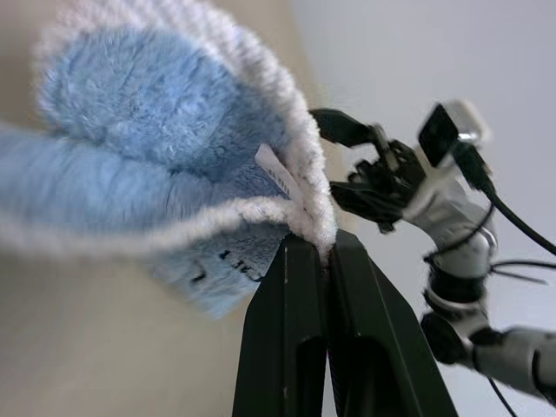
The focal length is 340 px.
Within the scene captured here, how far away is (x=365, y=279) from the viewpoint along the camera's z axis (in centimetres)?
6.9

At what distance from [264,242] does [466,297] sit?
1.091 ft

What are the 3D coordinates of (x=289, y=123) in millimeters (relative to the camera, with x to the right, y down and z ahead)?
(3, -22, 89)

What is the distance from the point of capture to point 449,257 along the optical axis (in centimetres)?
33.6

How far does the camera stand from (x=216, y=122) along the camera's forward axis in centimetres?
10.5

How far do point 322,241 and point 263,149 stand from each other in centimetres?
3.7

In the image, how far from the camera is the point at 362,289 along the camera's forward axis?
6.7cm

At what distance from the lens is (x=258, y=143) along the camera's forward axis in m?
0.104

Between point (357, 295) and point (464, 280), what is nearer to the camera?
point (357, 295)

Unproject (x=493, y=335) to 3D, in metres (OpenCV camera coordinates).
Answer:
(0.216, 0.127, 0.340)

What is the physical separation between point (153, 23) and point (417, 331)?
9.1 centimetres

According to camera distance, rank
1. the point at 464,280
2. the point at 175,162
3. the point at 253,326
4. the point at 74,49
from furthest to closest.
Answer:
the point at 464,280 > the point at 175,162 > the point at 74,49 > the point at 253,326

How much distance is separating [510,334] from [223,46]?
14.92 inches

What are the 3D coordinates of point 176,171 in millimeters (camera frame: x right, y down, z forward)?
(-36, -14, 121)

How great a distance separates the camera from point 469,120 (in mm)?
236

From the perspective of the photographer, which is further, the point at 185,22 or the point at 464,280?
the point at 464,280

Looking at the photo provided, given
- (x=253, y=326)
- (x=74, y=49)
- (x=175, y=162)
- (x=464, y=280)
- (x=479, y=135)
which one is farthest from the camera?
(x=464, y=280)

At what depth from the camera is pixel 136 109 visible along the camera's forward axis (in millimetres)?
100

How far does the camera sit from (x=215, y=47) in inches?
3.39

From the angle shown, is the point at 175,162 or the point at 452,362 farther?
the point at 452,362

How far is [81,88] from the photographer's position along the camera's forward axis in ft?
0.303

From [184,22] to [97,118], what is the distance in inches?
1.48

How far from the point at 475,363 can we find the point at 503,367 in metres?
0.028
